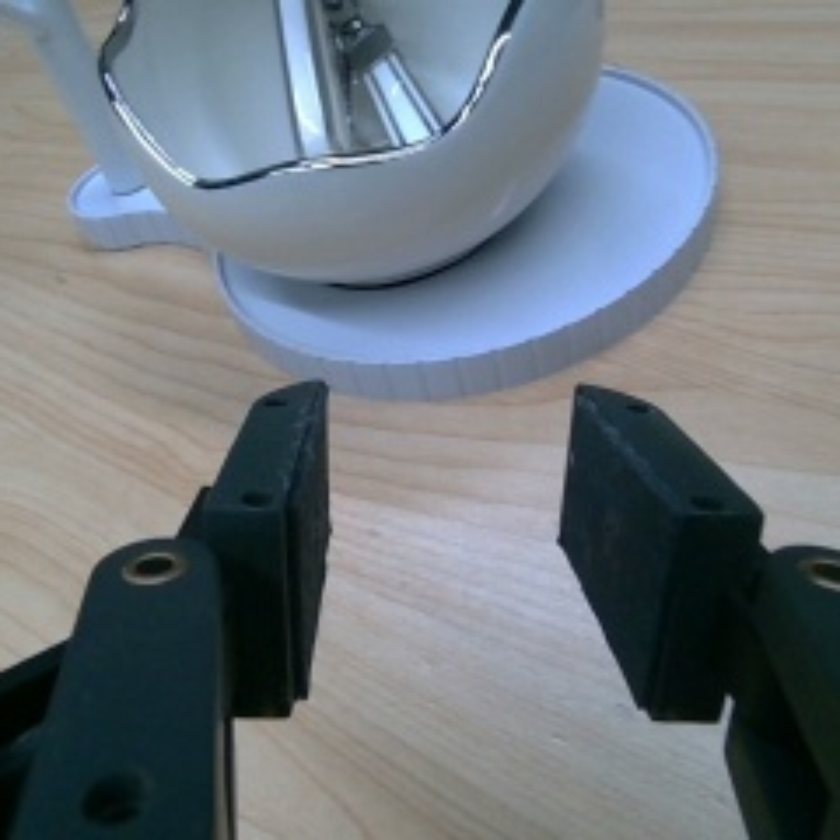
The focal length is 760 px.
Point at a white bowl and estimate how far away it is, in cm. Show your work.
Pixel: (330, 201)
Endpoints: (134, 141), (568, 141)
Apparent size = 568 - 134 = 434 px
Actual size ~ 10.9 cm
Depth = focal length * actual size / apparent size = 760 * 10.9 / 434 = 19.1 cm
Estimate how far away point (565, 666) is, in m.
0.158
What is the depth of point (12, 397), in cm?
26.6
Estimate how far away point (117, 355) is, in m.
0.266
